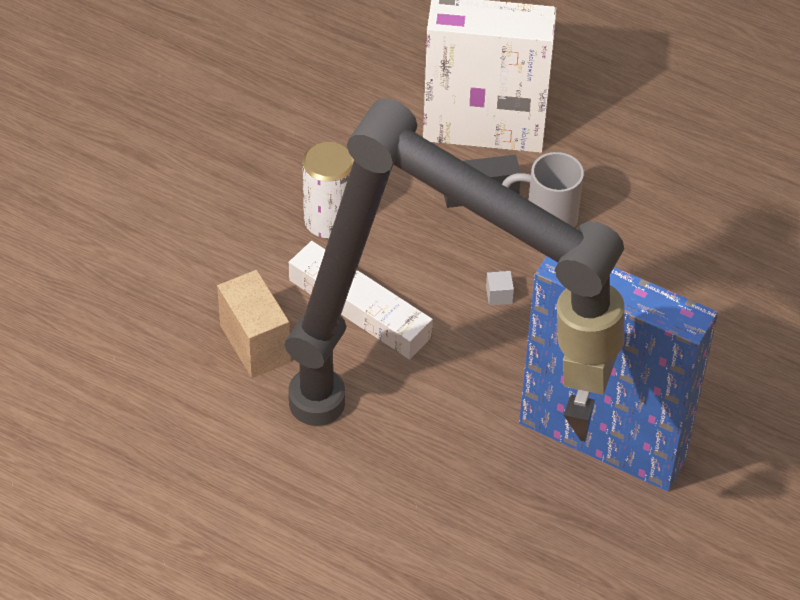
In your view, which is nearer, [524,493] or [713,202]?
[524,493]

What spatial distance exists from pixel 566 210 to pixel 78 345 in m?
0.641

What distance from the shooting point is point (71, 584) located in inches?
101.00

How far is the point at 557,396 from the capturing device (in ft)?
8.623

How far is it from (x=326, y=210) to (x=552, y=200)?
28.7cm

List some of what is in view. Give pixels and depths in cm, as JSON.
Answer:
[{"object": "can", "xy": [324, 185], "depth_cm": 279.5}]

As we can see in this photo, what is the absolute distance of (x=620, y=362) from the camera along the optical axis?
2.517 meters

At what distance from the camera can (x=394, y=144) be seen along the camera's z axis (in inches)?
88.73

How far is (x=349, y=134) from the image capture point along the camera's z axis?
2.994m

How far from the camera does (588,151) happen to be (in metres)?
2.983

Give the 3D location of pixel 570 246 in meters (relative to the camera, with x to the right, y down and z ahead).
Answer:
(0.172, -0.054, 2.252)

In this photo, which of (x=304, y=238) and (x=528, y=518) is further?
(x=304, y=238)

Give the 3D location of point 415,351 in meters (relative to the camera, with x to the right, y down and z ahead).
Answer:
(0.019, 0.064, 2.770)

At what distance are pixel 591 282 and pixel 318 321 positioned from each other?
41.8cm

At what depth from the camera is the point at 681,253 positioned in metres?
2.879

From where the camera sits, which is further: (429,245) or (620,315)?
(429,245)

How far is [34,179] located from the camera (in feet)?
9.634

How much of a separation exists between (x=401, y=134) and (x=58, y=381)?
27.18 inches
